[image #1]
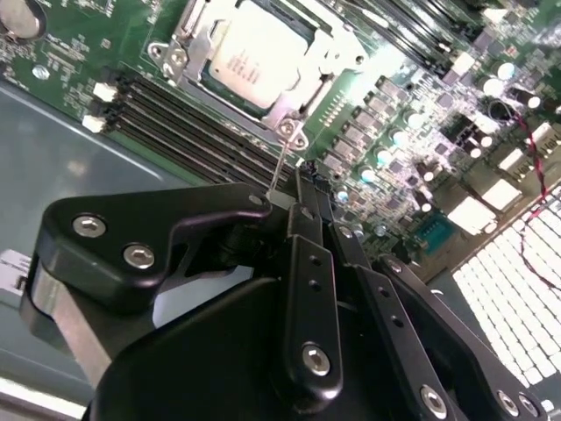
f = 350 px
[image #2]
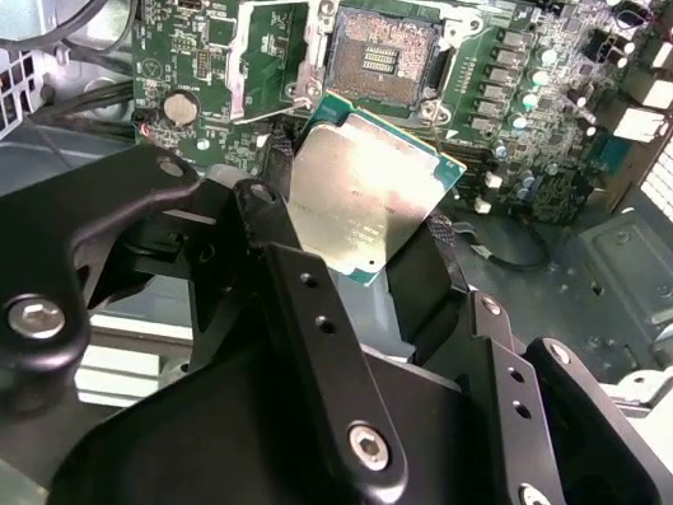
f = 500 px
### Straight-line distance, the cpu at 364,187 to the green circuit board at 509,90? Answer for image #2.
around 0.200 metres

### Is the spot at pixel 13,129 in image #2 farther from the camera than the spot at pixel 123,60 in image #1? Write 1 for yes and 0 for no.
1

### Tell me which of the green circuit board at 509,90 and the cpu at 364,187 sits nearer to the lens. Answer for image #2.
the cpu

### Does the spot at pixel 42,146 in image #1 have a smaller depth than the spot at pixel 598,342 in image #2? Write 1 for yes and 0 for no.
1

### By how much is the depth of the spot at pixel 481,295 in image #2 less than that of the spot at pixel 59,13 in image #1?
0.052 metres

